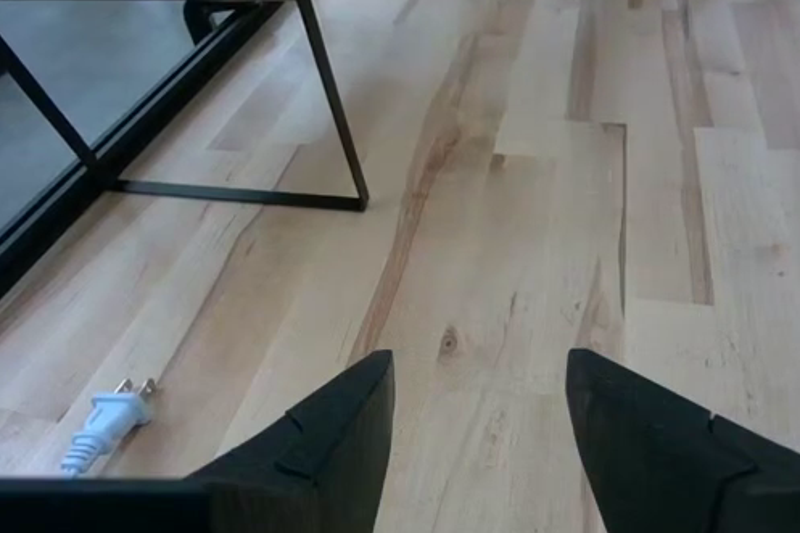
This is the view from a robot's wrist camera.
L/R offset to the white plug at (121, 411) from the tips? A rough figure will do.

Estimate: 15 cm to the left.

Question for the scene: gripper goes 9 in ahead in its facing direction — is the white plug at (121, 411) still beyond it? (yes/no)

No

